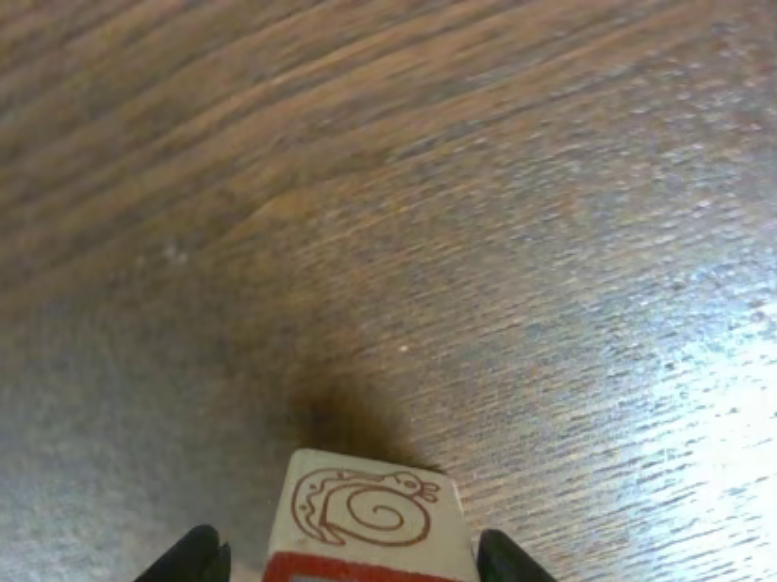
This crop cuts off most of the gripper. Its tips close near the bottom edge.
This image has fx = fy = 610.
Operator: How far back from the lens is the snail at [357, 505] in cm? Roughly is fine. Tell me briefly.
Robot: Close to 10 cm.
